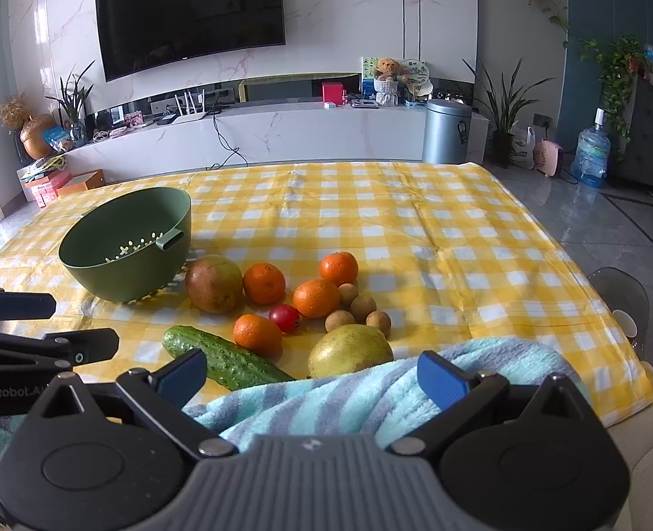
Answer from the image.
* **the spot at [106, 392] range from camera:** 2.8 in
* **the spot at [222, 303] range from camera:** 12.6 in
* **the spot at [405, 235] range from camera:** 18.1 in
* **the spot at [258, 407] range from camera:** 8.4 in
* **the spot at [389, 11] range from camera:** 59.0 in
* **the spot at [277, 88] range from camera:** 72.9 in
